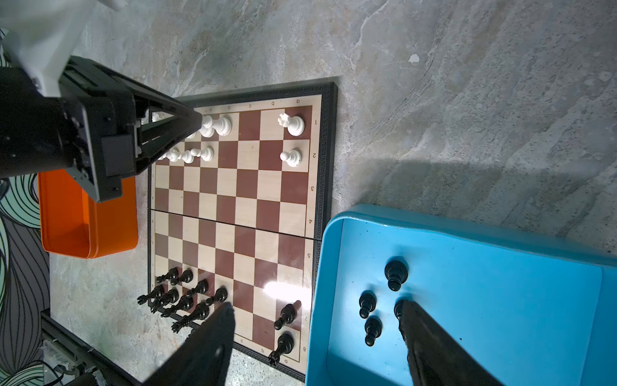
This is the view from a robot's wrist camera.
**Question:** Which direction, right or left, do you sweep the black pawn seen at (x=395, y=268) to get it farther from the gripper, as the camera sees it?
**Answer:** right

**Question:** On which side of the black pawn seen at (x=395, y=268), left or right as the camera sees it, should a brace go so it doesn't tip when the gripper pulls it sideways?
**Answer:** left

